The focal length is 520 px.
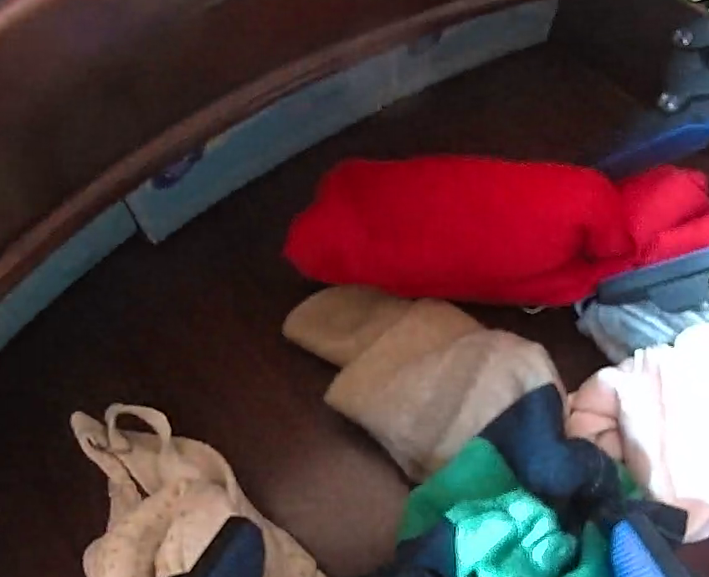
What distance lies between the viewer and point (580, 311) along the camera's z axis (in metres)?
0.179

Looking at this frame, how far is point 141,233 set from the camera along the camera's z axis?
22.1cm

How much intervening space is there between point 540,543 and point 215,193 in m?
0.191

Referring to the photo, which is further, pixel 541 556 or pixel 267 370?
pixel 267 370

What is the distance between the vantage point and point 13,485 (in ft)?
0.545

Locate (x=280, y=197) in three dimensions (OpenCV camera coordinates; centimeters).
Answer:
(-3.4, -4.2, 22.9)

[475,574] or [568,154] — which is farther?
[568,154]

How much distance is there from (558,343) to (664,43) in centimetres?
18.3

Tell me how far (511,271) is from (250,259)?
10.9 centimetres

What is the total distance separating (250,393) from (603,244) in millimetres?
132

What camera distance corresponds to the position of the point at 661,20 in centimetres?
20.9

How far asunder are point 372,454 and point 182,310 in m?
0.097

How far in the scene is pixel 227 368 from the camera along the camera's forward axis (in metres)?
0.189

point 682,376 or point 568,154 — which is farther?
point 568,154

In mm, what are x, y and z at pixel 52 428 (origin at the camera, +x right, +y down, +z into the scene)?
(-127, 49, 179)

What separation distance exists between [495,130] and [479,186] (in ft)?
0.324

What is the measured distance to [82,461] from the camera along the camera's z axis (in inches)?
6.73

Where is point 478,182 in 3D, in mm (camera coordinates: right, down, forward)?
(39, -35, 161)

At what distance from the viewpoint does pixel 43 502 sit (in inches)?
6.39

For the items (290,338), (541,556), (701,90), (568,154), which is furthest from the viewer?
(568,154)

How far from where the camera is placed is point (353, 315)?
0.177m

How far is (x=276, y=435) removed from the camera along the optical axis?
0.570 feet

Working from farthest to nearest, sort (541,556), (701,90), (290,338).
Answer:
(290,338) → (701,90) → (541,556)
